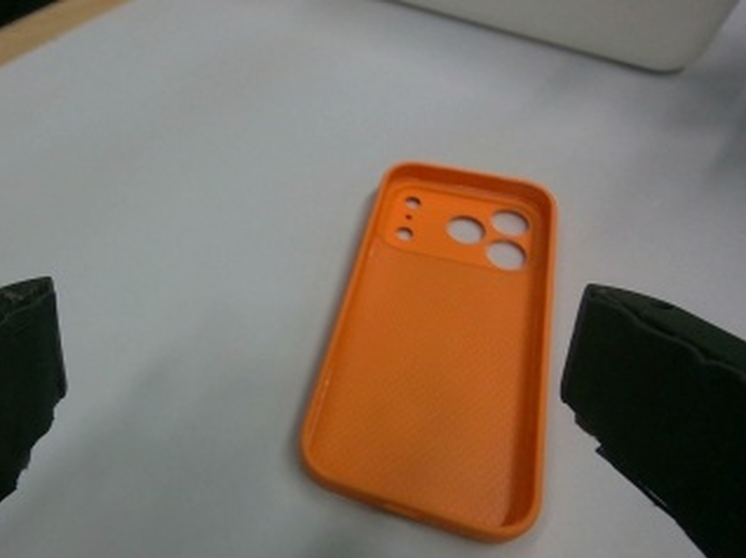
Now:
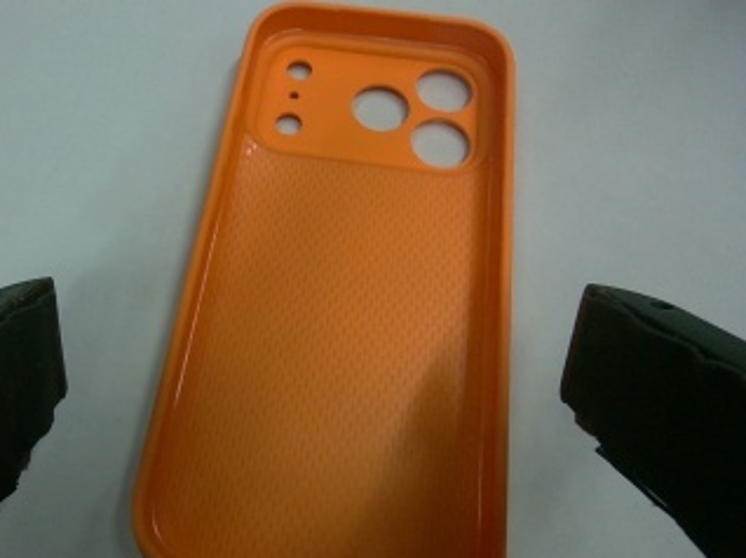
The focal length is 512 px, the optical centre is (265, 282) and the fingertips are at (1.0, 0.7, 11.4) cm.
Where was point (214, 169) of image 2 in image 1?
[357, 256]
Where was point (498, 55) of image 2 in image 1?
[546, 203]
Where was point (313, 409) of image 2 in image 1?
[410, 404]
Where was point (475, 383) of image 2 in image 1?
[522, 403]
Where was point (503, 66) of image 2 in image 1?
[549, 210]
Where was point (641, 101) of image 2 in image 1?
[652, 241]
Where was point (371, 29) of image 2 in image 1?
[462, 181]
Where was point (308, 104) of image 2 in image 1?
[417, 223]
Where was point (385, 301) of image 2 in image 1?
[463, 346]
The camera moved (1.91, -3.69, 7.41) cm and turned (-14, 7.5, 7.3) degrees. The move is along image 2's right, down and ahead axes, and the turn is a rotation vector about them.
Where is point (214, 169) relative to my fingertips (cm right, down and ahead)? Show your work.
Match in image 1: (357, 256)
Lens distortion: small
With the camera's turn undone = (357, 256) rotated by (14, -7.5, -7.3) degrees = (279, 120)
Parallax in x = 279 - 214 = 65 px
Pixels from centre = 279 - 265 = 14 px
Depth = (focal length × move right - pixels from centre × move ahead) / parallax = (512 × 1.91 - 14 × 7.41) / 65 = (977.92 - 103.74) / 65 = 874.18 / 65 = 13.4 cm
Right of the camera = (x - centre x) × depth / focal length = (214 - 265) × 13.4 / 512 = -1.3 cm
Down from the camera = (y - centre y) × depth / focal length = (169 - 282) × 13.4 / 512 = -3.0 cm
Offset = (right, down, depth) - fingertips = (-1.3, -3.0, 13.4) - (1.0, 0.7, 11.4) = (-2.3, -3.7, 2.0) cm
Between the fingers? no
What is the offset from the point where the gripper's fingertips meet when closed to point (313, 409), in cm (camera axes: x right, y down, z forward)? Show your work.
Match in image 1: (410, 404)
Lens distortion: small
With the camera's turn undone = (410, 404) rotated by (14, -7.5, -7.3) degrees = (343, 261)
Parallax in y = 261 - 409 = -148 px
Pixels from centre = 261 - 282 = -21 px
Depth = (focal length × move down - pixels from centre × move ahead) / parallax = (512 × (-3.69) - (-21) × 7.41) / (-148) = (-1889.28 - (-155.61)) / (-148) = -1733.67 / (-148) = 11.7 cm
Right of the camera = (x - centre x) × depth / focal length = (313 - 265) × 11.7 / 512 = 1.1 cm
Down from the camera = (y - centre y) × depth / focal length = (409 - 282) × 11.7 / 512 = 2.9 cm
Offset = (right, down, depth) - fingertips = (1.1, 2.9, 11.7) - (1.0, 0.7, 11.4) = (0.1, 2.2, 0.3) cm
Between the fingers? no
